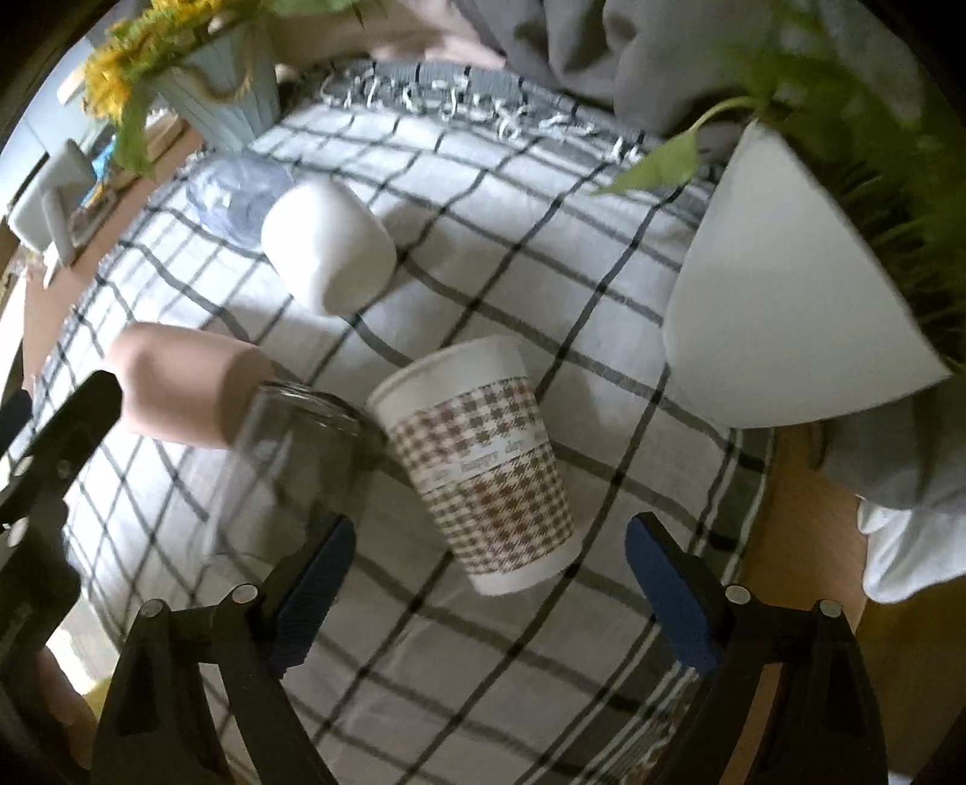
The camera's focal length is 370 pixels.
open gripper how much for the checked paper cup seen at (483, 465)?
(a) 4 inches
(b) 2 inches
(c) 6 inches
(b) 2 inches
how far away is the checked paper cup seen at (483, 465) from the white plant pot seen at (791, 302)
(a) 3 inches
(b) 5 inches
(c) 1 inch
(b) 5 inches
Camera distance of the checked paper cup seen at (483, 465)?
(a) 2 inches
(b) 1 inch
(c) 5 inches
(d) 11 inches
(c) 5 inches
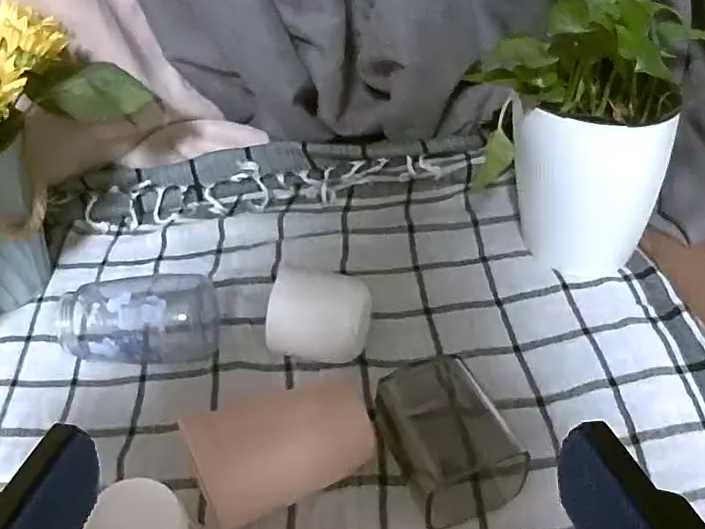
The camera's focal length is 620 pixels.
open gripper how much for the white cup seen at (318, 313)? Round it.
3 inches
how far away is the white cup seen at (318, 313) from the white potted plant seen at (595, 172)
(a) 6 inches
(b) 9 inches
(b) 9 inches
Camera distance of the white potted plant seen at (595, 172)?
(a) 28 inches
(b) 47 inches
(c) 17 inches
(c) 17 inches
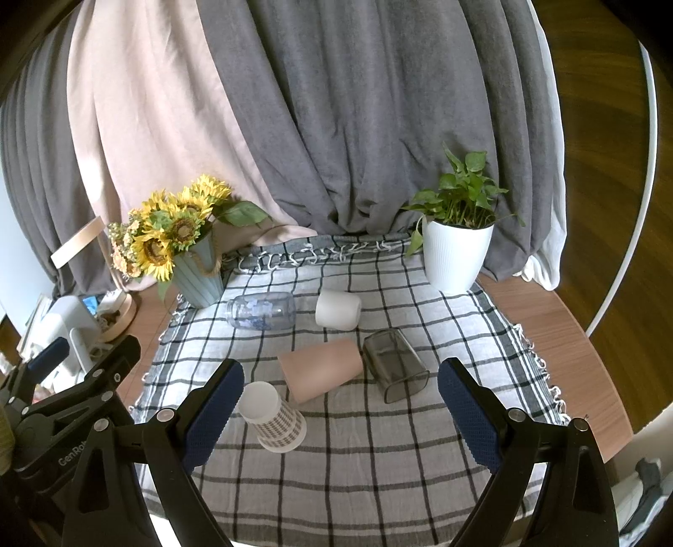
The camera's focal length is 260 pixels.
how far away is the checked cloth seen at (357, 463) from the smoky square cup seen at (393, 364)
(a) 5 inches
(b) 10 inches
(a) 5 inches
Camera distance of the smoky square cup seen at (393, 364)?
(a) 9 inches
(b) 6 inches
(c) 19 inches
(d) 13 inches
(d) 13 inches
